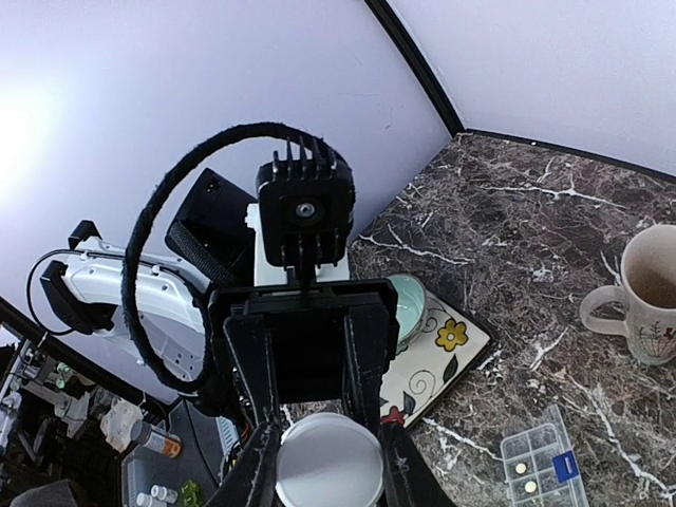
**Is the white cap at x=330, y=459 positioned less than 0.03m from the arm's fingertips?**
Yes

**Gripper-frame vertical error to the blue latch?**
Down by 0.173m

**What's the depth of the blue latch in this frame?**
~0.223m

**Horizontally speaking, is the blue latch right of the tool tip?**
Yes

